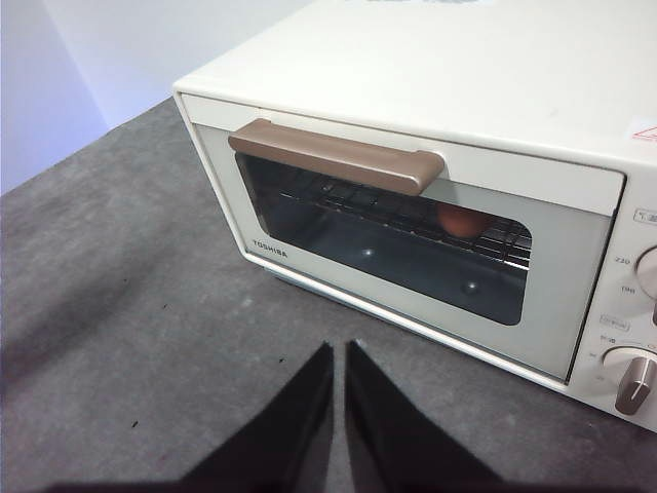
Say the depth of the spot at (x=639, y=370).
Close to 23.8cm.
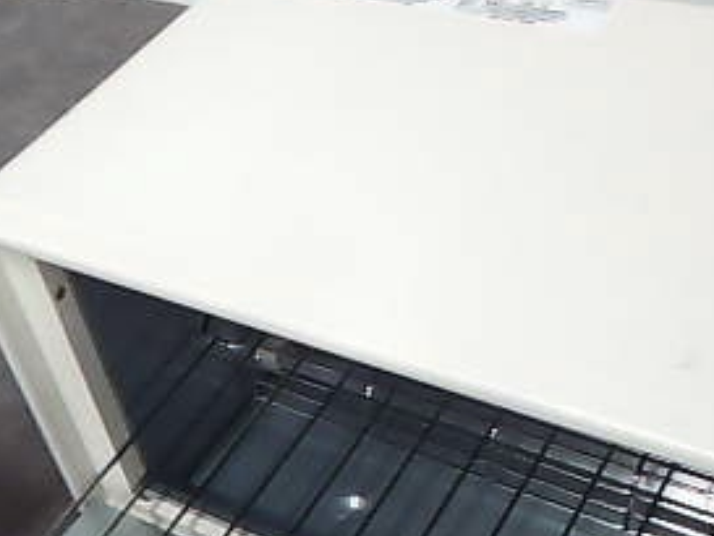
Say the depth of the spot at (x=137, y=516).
Close to 50.7cm.
